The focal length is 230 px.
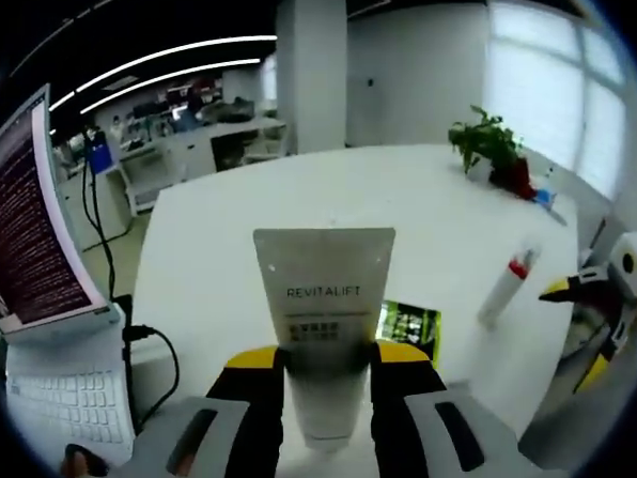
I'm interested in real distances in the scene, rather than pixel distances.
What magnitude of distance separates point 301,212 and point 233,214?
0.192 m

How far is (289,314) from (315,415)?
75 millimetres

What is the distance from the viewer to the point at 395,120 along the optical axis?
276.0 cm

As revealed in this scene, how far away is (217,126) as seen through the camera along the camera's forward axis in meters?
2.410

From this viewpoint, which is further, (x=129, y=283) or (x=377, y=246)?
(x=129, y=283)

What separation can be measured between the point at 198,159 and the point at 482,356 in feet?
7.667

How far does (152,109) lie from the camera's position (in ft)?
11.542

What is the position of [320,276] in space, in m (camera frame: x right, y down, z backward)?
(0.001, 0.015, -0.092)

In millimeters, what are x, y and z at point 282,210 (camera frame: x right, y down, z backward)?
(-97, -78, -609)

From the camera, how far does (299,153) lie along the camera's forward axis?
2.819 meters

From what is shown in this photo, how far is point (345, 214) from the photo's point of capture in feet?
1.935

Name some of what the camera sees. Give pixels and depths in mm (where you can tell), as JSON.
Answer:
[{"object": "potted plant", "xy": [490, 144], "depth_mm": 702}, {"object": "red band", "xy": [518, 268]}, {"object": "white table", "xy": [399, 198], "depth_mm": 673}, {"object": "grey tube", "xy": [324, 305], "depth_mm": 94}, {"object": "laptop", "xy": [35, 305]}, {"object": "green sachet", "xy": [409, 324], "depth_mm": 318}]

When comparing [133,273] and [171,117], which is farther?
[171,117]

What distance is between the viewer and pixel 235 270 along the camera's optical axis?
0.426 metres

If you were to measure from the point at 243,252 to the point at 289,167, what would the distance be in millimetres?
543

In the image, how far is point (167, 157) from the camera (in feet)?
4.576

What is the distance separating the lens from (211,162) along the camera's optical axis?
1.962 metres

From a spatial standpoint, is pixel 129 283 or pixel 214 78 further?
pixel 214 78
